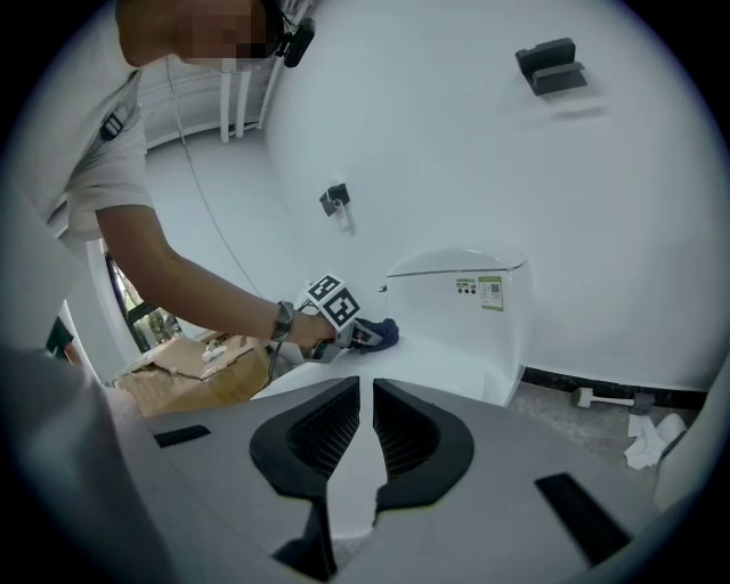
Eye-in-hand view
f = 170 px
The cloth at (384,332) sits 40 cm from the camera.
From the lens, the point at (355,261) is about 117 cm away.
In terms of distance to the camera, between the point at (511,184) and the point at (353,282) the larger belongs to the point at (353,282).
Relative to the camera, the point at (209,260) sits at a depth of 131 cm.
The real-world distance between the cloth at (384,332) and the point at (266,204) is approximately 195 cm.
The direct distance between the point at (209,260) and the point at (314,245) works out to 107 cm.
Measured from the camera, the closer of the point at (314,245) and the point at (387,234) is the point at (387,234).
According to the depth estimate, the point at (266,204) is 157 cm from the camera.
